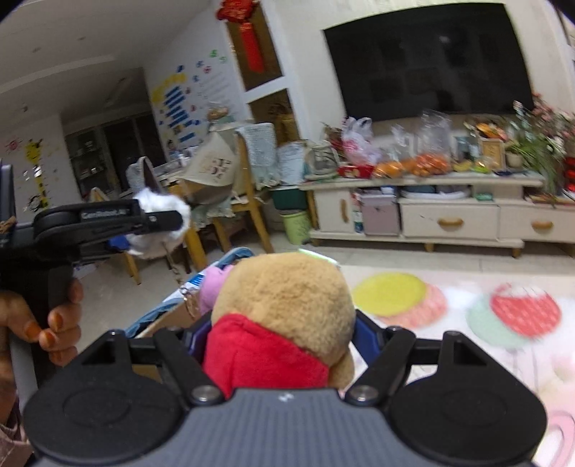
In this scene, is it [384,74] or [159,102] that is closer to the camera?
[384,74]

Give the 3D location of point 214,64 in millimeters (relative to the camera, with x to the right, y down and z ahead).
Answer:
(-589, -1513, 1715)

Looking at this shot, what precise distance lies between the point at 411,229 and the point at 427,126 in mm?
516

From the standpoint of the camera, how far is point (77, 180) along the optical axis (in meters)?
2.834

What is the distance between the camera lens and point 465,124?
1.045 metres

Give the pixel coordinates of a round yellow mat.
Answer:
(388, 289)

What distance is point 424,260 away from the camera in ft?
3.932

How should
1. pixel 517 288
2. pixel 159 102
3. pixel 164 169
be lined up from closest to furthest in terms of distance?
pixel 517 288, pixel 164 169, pixel 159 102

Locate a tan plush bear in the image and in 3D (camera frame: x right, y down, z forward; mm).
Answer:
(288, 298), at (0, 17, 96)

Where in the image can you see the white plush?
(158,201)

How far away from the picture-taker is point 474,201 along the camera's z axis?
3.336ft

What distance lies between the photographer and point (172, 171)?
151.9 centimetres

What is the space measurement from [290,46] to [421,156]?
1.090m

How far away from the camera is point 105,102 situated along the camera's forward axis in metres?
2.658

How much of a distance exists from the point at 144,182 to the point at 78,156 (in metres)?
2.723

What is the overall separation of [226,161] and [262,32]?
1.004 meters

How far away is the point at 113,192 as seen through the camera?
3324mm

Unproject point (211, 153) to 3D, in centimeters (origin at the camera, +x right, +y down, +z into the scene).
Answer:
(-43.5, -55.6, 140.7)

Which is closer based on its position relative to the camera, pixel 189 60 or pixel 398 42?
pixel 398 42

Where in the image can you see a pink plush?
(212, 287)

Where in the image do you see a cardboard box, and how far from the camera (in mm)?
(173, 316), 372 mm

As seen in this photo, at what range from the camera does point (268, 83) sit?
1562 millimetres
